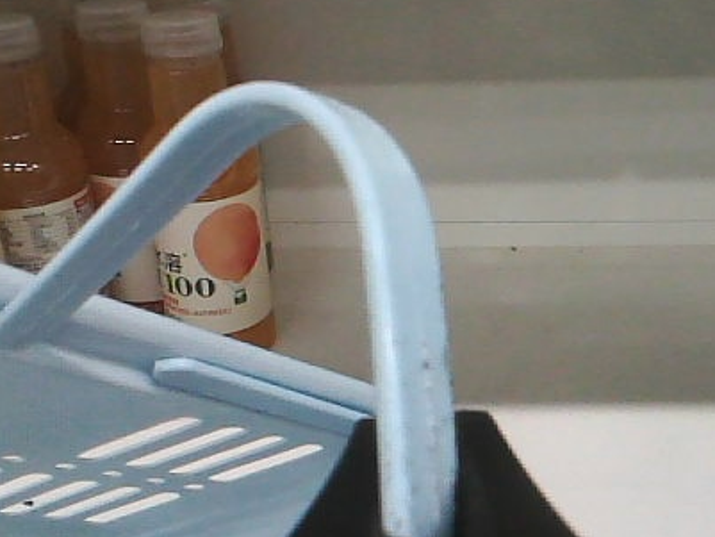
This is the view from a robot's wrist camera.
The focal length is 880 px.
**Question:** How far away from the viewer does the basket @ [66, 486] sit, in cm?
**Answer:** Approximately 26.0 centimetres.

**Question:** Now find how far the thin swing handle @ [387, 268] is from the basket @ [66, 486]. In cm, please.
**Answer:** They're about 19.2 centimetres apart.

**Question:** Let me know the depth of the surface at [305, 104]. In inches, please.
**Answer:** Approximately 4.3 inches.

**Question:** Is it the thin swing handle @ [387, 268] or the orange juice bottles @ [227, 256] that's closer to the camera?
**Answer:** That would be the thin swing handle.

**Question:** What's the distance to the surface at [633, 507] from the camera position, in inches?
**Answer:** Around 16.2 inches.

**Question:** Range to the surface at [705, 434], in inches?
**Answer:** Its depth is about 18.1 inches.

